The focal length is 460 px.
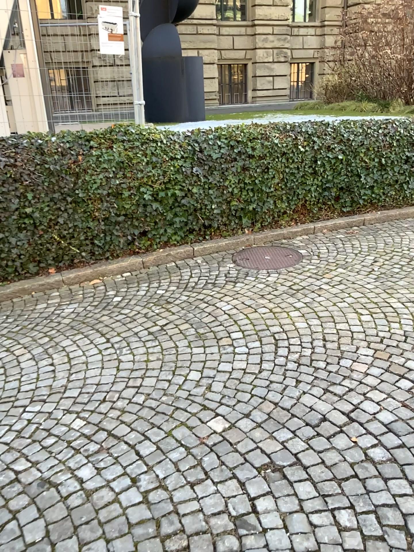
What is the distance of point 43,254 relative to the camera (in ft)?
15.5

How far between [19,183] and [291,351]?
122 inches

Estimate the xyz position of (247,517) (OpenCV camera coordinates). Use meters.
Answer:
(0.18, 1.04, 1.93)

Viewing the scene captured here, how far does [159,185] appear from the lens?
4965mm

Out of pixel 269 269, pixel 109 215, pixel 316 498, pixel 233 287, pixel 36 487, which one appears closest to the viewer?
pixel 316 498

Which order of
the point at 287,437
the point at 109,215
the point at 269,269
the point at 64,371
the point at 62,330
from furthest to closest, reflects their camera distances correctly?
the point at 109,215
the point at 269,269
the point at 62,330
the point at 64,371
the point at 287,437

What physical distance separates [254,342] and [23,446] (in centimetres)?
163

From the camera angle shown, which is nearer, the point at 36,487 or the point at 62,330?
the point at 36,487

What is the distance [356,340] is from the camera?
3.21 meters

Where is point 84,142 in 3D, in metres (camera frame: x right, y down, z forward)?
(-1.27, -1.33, 4.75)

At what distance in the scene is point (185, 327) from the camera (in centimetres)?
360

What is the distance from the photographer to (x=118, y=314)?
391 centimetres

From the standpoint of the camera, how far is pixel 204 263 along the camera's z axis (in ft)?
15.9

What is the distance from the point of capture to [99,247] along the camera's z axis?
4.91 metres

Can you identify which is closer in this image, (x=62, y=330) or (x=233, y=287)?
(x=62, y=330)

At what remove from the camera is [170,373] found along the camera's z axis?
303cm

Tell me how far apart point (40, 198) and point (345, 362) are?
3294 millimetres

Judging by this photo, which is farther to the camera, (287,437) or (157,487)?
(287,437)

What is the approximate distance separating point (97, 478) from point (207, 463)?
53 centimetres

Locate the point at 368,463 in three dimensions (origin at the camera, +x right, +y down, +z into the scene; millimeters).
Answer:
(773, 920, 2176)

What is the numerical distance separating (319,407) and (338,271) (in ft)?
6.87

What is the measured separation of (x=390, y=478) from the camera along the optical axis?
209 cm

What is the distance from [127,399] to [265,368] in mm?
899
